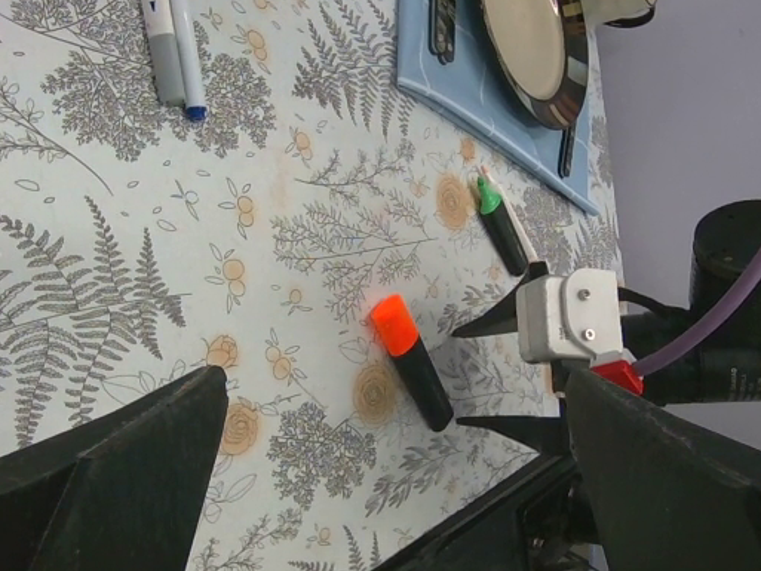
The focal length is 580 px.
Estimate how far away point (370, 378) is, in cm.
37.7
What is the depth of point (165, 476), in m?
0.113
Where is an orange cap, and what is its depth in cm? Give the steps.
Pixel: (393, 322)
Edge pixels: (382, 302), (407, 349)
Size in the image = √((407 - 382)² + (349 - 302)²) = 53 px
Actual size ≈ 3.5 cm
Depth = focal length × actual size / size in the image = 580 × 3.5 / 53 = 38.3 cm
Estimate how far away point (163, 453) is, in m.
0.112
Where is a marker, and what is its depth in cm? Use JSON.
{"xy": [180, 17], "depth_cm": 27.9}
